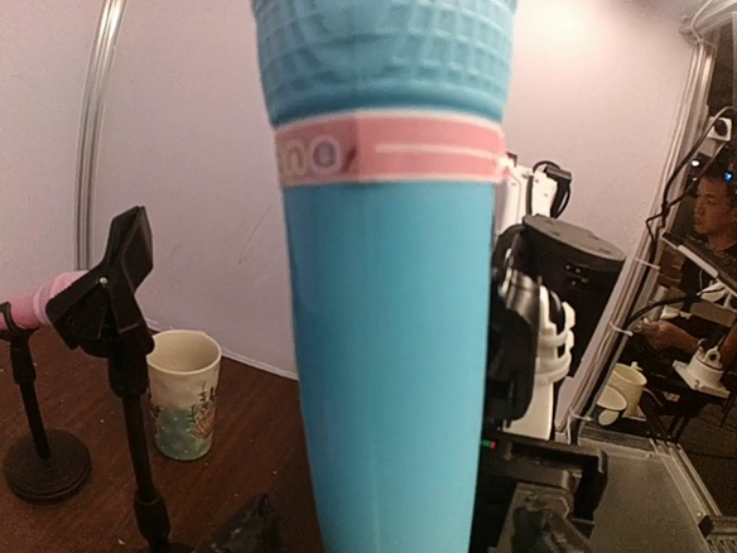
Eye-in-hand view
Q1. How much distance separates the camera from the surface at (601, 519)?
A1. 461mm

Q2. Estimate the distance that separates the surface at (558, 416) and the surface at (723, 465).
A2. 2318mm

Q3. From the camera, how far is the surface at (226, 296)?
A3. 743mm

